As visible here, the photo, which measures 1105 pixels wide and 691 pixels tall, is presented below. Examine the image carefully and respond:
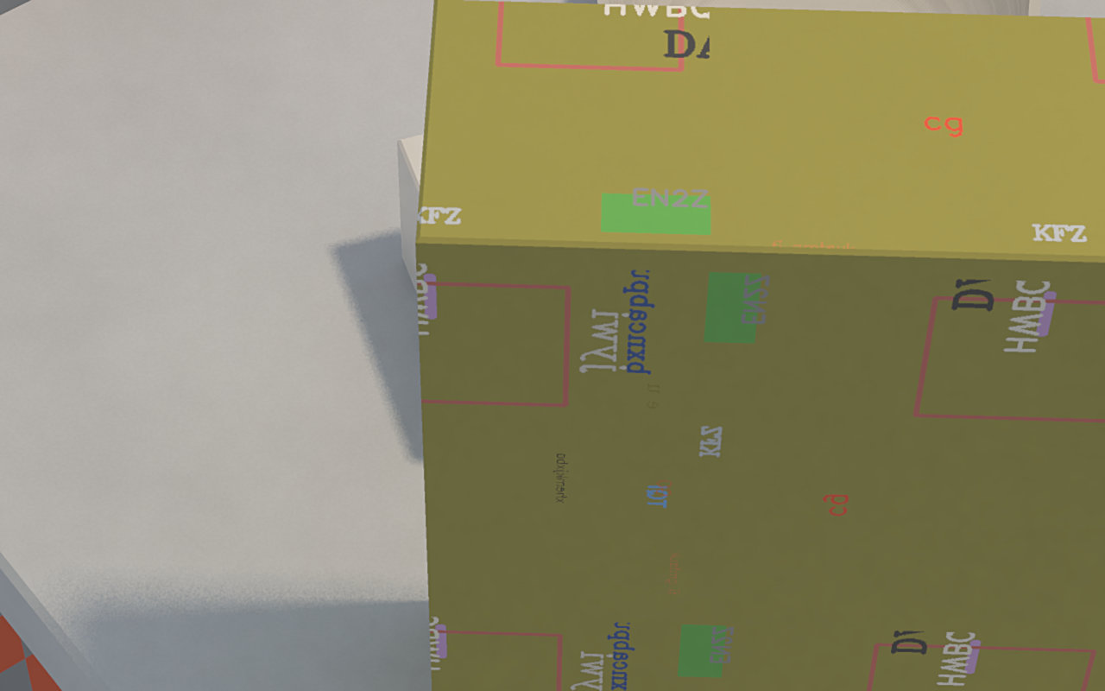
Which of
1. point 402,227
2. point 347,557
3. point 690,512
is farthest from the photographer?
point 402,227

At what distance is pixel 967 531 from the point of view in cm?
57.5

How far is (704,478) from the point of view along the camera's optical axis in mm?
565

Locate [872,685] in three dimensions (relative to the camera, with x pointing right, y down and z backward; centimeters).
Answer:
(6.6, 7.0, -61.8)

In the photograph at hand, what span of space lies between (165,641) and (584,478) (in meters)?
0.168

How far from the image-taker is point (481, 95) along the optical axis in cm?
53.7

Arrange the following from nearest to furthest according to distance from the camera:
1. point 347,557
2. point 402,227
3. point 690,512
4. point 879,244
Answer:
point 879,244, point 690,512, point 347,557, point 402,227

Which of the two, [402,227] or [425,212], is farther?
[402,227]

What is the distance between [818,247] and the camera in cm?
51.4

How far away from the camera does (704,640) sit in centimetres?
60.7

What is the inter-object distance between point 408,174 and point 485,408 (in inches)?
7.59

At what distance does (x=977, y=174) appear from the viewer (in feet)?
1.724

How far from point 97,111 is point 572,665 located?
26.2cm

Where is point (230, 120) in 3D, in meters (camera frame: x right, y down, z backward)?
(-0.087, -0.061, -0.803)

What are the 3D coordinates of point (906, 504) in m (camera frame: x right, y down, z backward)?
(0.068, 0.030, -0.569)

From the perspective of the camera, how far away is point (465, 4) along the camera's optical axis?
1.809 ft

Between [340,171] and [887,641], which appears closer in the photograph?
[887,641]

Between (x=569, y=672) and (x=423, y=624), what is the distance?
0.089 meters

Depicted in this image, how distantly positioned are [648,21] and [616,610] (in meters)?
0.124

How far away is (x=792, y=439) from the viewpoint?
0.554 meters

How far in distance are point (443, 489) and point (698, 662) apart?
3.02 inches

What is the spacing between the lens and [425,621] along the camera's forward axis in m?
0.700
